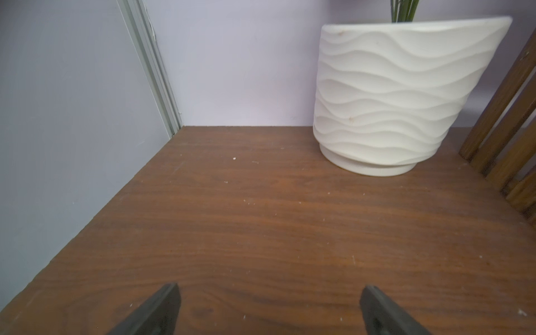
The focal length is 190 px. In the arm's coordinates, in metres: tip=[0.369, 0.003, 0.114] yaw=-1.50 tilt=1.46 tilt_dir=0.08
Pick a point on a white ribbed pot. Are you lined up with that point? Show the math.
White ribbed pot: at (399, 76)
Going straight down, the gripper lands: below the picture
Error right in the picture ≈ 0.151 m
Error up in the picture ≈ 0.186 m
Picture right, in the arm's axes = (cos(yaw), sin(yaw)) = (cos(-1.50), sin(-1.50)) = (0.071, -0.997)
Picture up, in the arm's axes = (-sin(yaw), cos(yaw)) = (0.997, 0.071)
Move = error right × picture right + error up × picture up = 0.151 × (0.071, -0.997) + 0.186 × (0.997, 0.071) = (0.196, -0.137) m
Goal = tip + move = (0.369, 0.003) + (0.196, -0.137) = (0.565, -0.134) m
Length of the move = √(0.196² + (-0.137)²) = 0.239 m
Lined up (within 0.02 m)? 0.239 ≥ 0.02, so no
